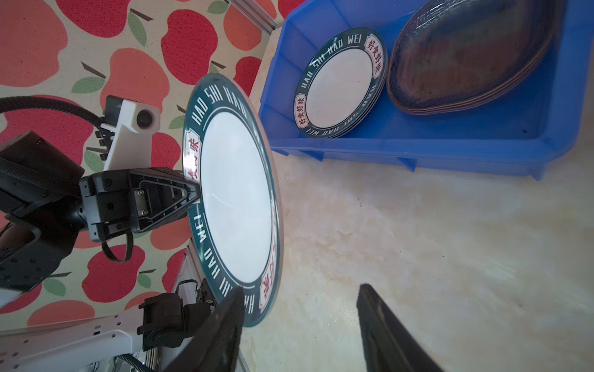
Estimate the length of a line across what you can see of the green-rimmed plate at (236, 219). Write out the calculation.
Actual size: about 16.1 cm
Edges: (219, 74), (248, 326)
Apparent size = sqrt((248 - 219)^2 + (326 - 74)^2) = 254 px
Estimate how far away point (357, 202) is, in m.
0.303
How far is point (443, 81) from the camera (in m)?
0.237
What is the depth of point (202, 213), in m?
0.228
